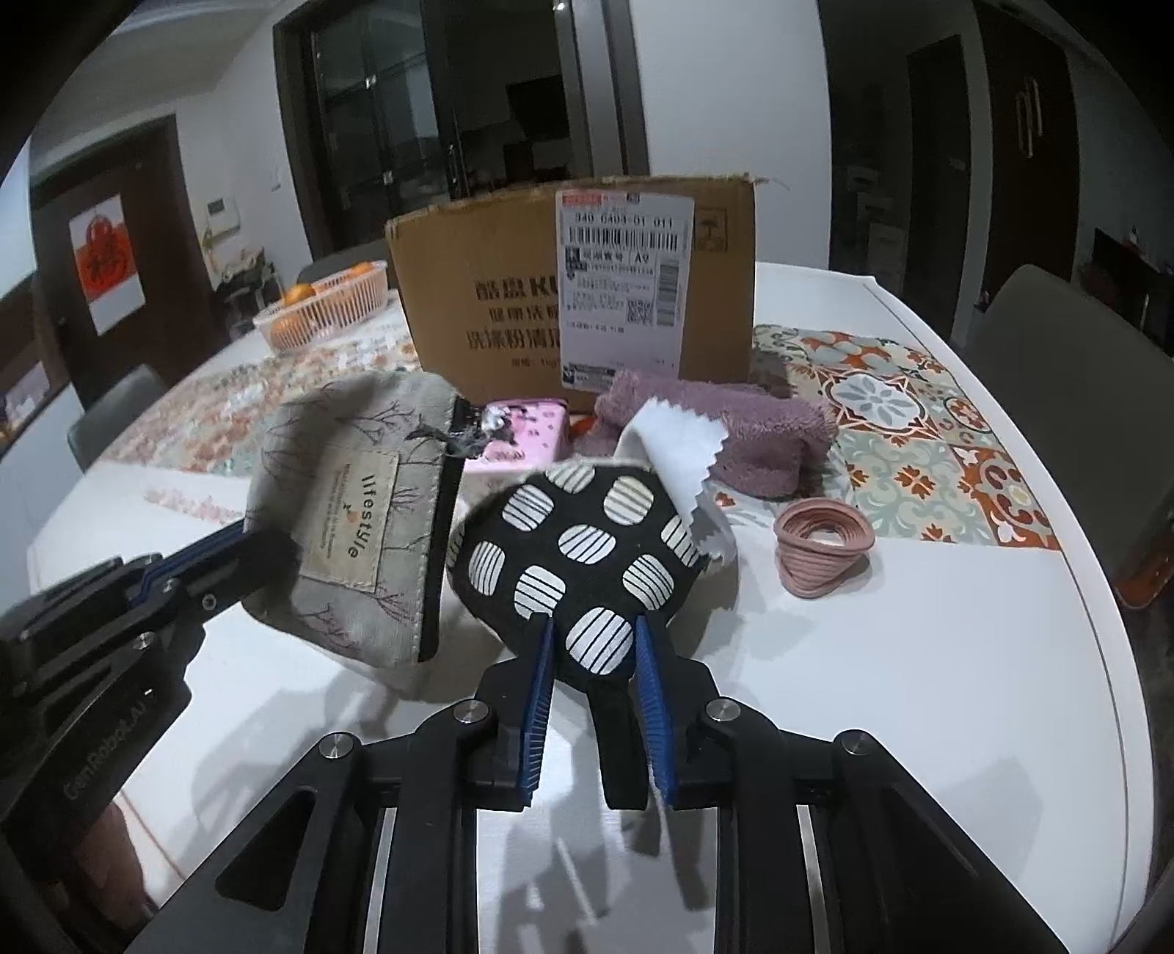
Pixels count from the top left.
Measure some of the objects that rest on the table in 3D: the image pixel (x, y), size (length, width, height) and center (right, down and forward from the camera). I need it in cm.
pink coiled hair tie: [808, 568], [5.2, 4.0, 2.2], [10.2, 2.8, 18.0] cm

